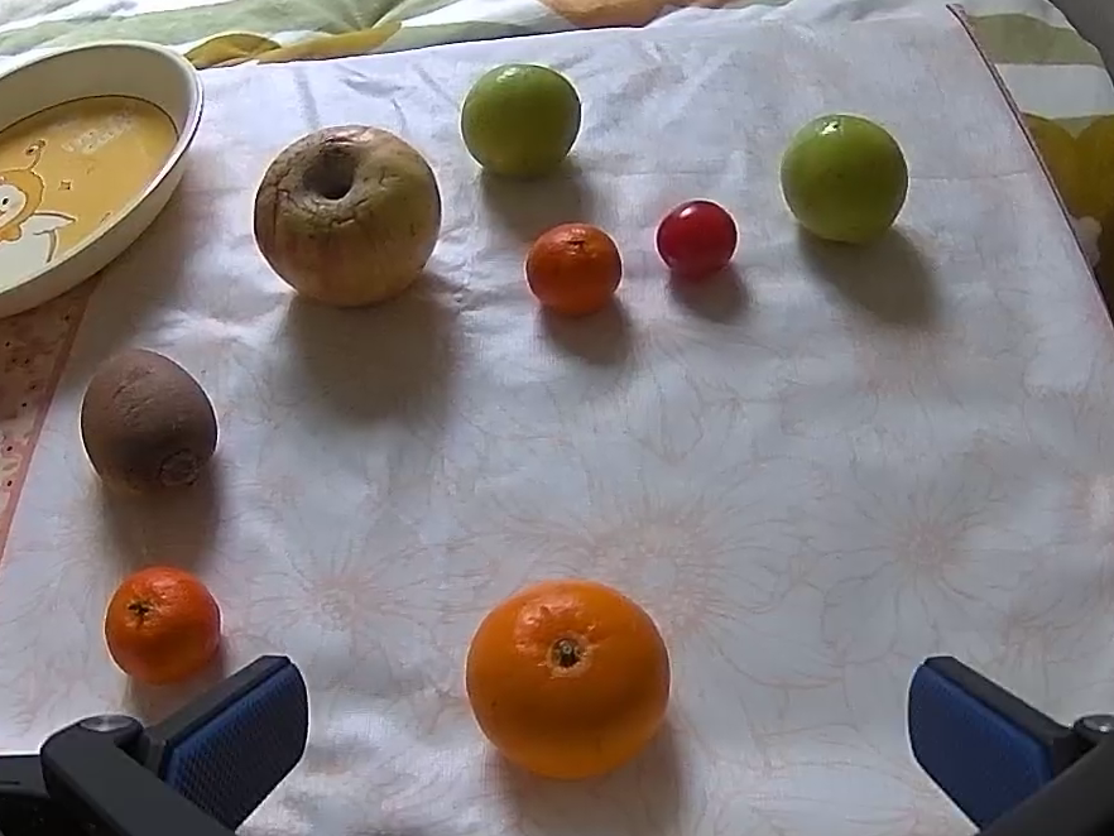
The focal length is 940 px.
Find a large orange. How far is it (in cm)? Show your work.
Location: (571, 678)
Edge pixels: (466, 678), (668, 678)
Size in pixels = 668 - 466 = 202 px
True size ≈ 5.6 cm
Depth = focal length × true size / size in pixels = 940 × 5.6 / 202 = 26.1 cm
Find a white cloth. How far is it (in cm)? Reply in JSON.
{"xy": [838, 467], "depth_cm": 33.3}
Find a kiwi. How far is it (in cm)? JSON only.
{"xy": [149, 422], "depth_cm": 30.1}
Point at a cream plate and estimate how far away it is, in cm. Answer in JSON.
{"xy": [44, 171], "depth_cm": 41.9}
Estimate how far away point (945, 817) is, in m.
0.256
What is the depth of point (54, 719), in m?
0.273
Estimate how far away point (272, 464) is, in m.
0.332
